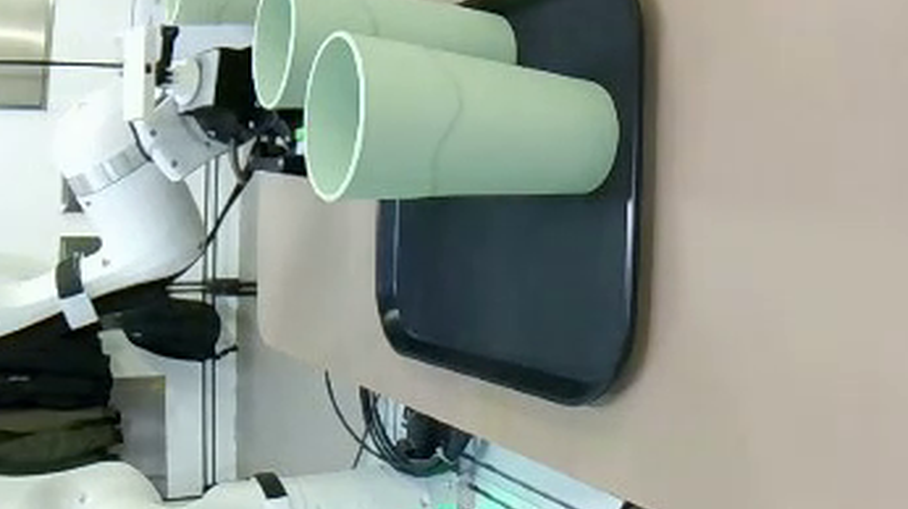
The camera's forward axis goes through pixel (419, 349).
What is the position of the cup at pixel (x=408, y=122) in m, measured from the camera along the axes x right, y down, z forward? [-0.006, -0.114, 0.448]
